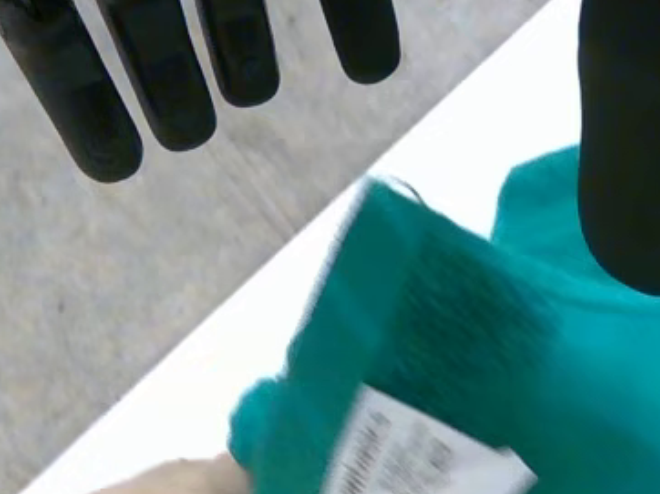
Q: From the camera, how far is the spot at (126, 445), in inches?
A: About 22.5 inches.
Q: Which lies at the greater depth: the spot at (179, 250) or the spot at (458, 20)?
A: The spot at (458, 20).
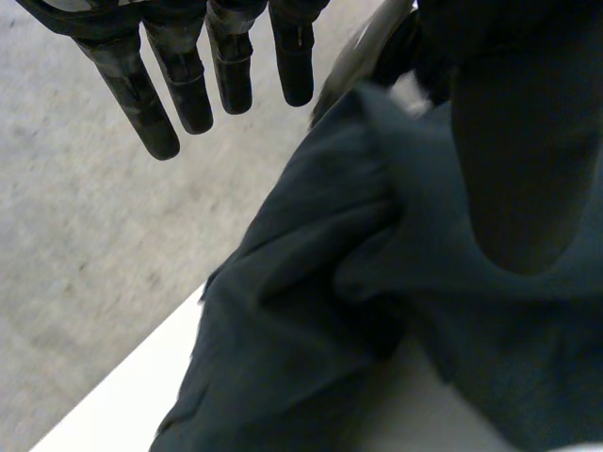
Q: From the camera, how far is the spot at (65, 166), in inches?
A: About 25.1 inches.
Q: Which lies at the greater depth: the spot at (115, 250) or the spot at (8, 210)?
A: The spot at (115, 250).
